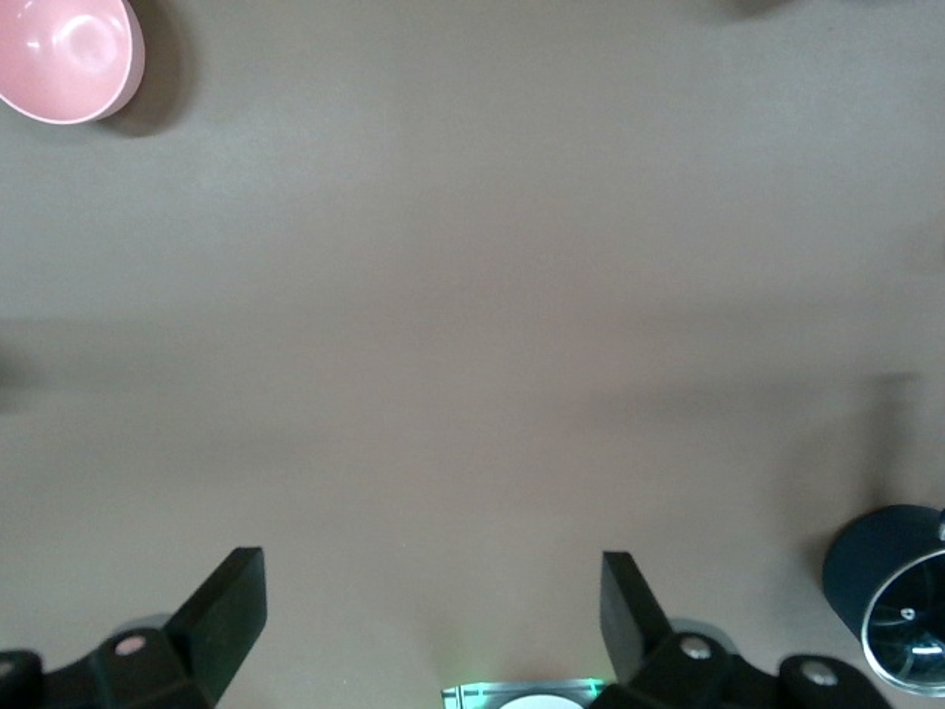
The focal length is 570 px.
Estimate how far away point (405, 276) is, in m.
0.552
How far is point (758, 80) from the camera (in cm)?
49.7
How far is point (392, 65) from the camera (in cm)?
50.1
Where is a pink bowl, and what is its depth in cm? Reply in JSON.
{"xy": [70, 52], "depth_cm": 49.6}
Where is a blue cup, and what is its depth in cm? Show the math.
Position in the image: (883, 564)
Edge pixels: (883, 508), (883, 678)
Apparent span = 678 - 508 = 170 px
True span ≈ 16.3 cm
Depth = focal length × true span / apparent span = 570 × 16.3 / 170 = 54.7 cm
